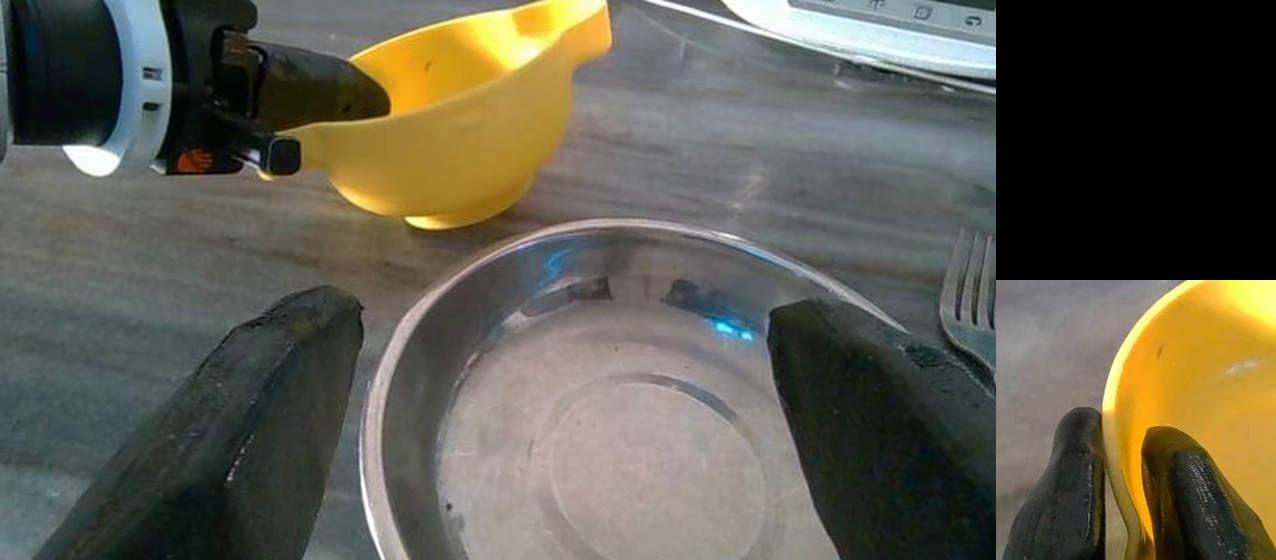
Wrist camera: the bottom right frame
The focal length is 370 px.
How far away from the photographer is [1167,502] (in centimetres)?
7.1

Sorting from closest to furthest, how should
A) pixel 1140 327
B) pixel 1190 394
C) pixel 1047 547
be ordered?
pixel 1047 547, pixel 1140 327, pixel 1190 394

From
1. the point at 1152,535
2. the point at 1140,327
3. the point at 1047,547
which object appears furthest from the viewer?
the point at 1140,327

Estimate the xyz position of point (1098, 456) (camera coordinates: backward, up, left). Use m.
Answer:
(-0.077, -0.008, 0.008)

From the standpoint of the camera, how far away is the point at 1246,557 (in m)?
0.061

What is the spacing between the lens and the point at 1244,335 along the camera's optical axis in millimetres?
141

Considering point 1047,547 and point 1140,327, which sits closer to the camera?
point 1047,547

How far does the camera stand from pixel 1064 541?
59 millimetres

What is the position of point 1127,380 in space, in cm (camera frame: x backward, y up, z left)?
(-10.1, 1.1, 0.3)

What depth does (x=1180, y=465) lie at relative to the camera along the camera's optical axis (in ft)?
0.243

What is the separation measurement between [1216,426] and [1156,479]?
75 millimetres

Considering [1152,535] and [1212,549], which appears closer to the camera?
[1212,549]

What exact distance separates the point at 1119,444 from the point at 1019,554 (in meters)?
0.040

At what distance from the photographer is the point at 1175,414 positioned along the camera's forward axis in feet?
0.457

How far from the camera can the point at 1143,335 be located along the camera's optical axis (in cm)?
10.5

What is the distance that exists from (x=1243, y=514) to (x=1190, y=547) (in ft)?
0.039

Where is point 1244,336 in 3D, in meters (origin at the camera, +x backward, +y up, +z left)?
(-0.142, 0.032, -0.041)

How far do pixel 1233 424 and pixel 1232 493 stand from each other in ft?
0.264

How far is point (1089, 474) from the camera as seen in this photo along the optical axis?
2.75 inches

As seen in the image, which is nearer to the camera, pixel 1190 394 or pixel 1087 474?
pixel 1087 474

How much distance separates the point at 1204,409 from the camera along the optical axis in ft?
0.482

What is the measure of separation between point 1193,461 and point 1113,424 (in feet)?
0.082

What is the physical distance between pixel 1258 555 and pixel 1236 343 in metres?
0.097
